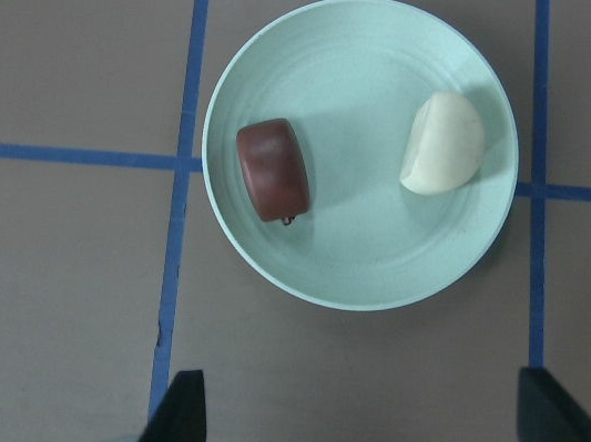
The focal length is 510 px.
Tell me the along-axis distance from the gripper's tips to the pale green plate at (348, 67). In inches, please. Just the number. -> 7.9
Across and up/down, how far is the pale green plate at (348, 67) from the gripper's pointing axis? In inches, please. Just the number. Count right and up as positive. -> 0.3, 4.9
